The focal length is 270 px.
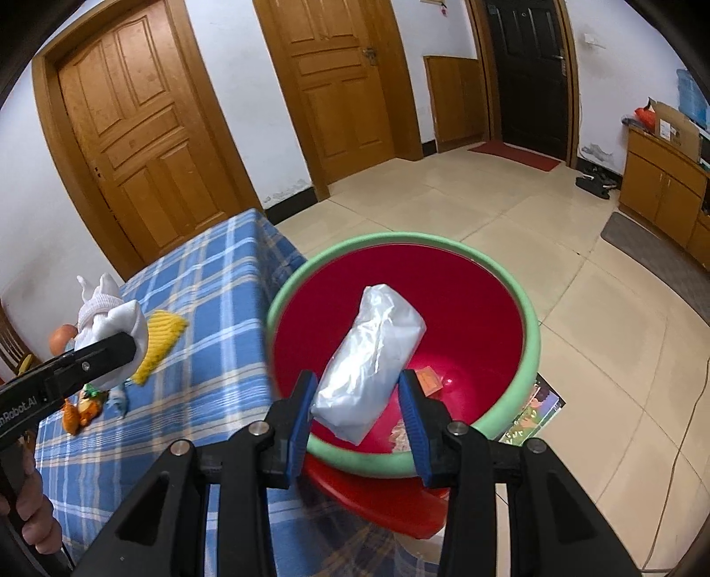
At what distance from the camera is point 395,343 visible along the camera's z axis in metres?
0.118

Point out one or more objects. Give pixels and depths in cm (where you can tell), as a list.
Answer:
- paper [533,406]: 35.8 cm
- orange scrap [428,380]: 38.9 cm
- blue plaid table [209,293]: 27.0 cm
- clear plastic bag [368,364]

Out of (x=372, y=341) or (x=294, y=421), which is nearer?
(x=294, y=421)

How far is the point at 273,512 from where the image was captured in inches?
4.59

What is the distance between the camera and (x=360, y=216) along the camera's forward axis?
1464mm

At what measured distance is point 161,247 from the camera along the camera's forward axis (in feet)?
4.819

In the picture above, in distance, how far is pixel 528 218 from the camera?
1.145 m

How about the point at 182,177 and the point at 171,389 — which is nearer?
the point at 171,389

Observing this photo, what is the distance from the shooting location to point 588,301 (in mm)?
740

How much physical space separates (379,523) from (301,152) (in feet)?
5.725

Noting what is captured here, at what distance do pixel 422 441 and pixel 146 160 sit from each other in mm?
1896

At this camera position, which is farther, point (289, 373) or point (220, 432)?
point (289, 373)

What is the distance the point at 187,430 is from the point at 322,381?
139 millimetres

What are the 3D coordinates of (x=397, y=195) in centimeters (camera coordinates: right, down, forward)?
(25.5, -68.9, 155.5)

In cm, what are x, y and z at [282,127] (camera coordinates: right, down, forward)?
(-42.9, -105.5, 129.3)

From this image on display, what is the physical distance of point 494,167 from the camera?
1.643 meters

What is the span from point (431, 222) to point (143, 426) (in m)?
1.356

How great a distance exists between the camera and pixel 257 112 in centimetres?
115.8
